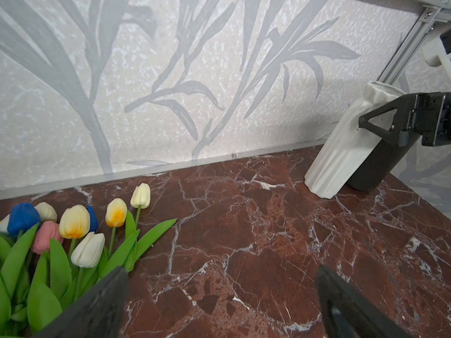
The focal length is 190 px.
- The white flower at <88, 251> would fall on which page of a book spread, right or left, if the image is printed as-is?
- Left.
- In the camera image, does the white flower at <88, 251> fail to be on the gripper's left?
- No.
